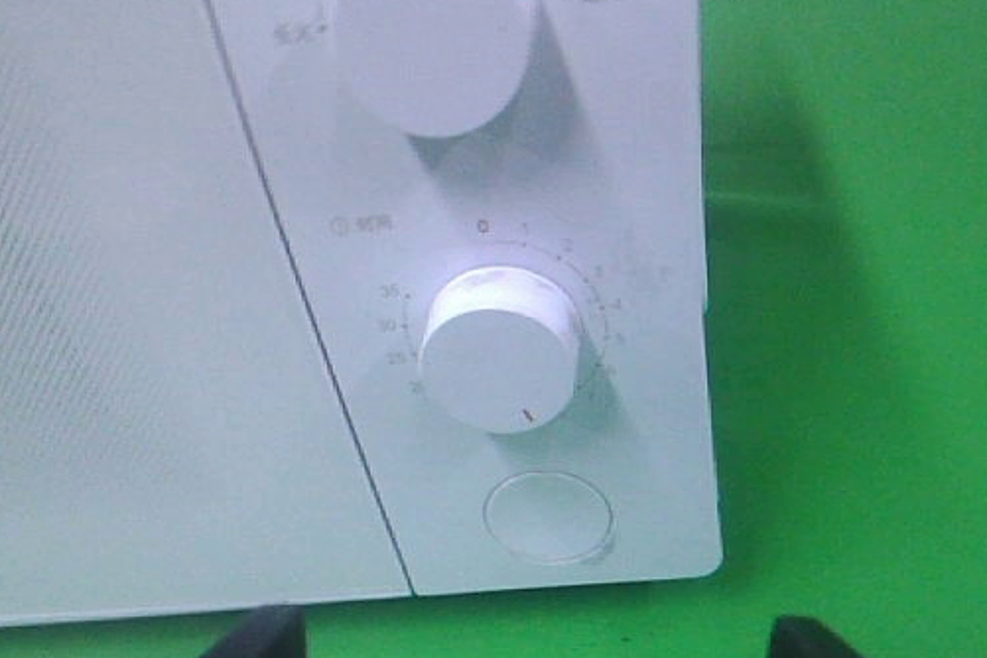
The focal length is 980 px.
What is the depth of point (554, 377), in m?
0.221
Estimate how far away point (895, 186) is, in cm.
47.1
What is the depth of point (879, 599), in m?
0.285
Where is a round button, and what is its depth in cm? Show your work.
Position in the image: (434, 56)
Opposite edges: (339, 62), (526, 62)
Size in the image = 526 - 339 = 187 px
Real size: about 3.4 cm
Depth = focal length * real size / size in the image = 980 * 3.4 / 187 = 17.8 cm
